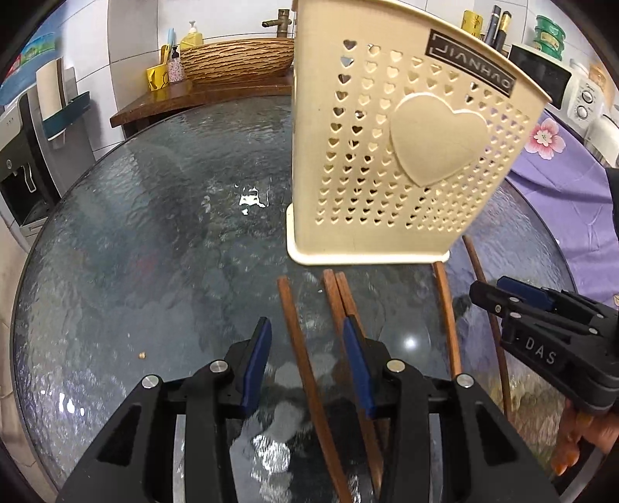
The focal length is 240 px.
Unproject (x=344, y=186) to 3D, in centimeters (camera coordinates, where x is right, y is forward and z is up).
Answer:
(1.8, 11.5, 3.7)

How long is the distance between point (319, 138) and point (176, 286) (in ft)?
0.427

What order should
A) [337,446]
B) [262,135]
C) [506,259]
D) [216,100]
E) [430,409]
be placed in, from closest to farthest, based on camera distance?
1. [430,409]
2. [337,446]
3. [506,259]
4. [262,135]
5. [216,100]

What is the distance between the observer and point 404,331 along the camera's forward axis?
0.457 ft

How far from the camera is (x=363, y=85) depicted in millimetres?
70

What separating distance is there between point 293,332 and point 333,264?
56 millimetres

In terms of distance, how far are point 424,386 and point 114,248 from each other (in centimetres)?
23.5

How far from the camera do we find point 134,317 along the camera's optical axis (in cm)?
12.6

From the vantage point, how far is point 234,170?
0.760ft

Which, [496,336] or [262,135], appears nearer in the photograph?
[496,336]

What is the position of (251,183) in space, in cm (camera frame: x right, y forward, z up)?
(-5.6, 21.8, 7.5)

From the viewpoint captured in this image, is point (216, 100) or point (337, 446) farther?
point (216, 100)

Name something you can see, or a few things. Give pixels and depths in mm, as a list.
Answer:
- holder [391,154]: 98 mm

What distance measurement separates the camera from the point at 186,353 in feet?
0.391

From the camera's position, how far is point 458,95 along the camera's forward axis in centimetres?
6.7

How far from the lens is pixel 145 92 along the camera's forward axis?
58.0 centimetres

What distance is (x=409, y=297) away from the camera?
155 millimetres
